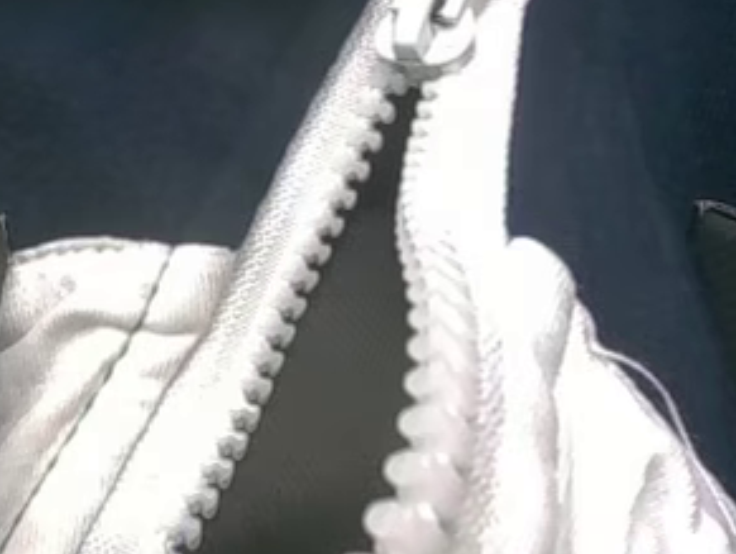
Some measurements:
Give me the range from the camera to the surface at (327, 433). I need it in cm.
That's 9.0 cm.
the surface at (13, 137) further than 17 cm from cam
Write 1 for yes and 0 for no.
0
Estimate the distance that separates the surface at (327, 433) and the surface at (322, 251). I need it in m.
Roughly 0.018 m.
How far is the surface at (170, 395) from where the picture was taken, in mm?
Its depth is about 93 mm.
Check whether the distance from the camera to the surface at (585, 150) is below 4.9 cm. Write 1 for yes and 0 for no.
0
